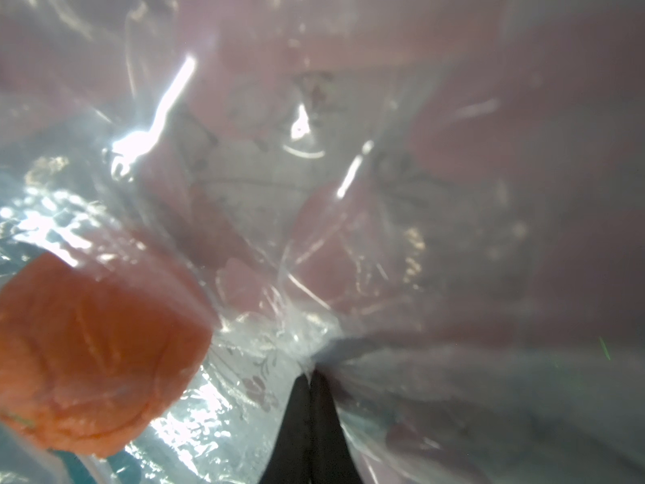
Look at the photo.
- What distance is pixel (474, 410) from the camera at?
- Approximately 7.1 cm
- How far off is pixel (462, 339) from whoever took this picture?
- Approximately 6.6 cm
- Depth estimate for pixel (223, 430), please.
- Approximately 14.6 cm
- Report the point-to-point distance between pixel (474, 410) and pixel (511, 55).
- Approximately 7.4 cm
- Where along the depth axis is pixel (410, 263), counting from the camera?
- Approximately 6.4 cm
- From this vantage point, how far off is pixel (500, 426)?
- Approximately 6.9 cm
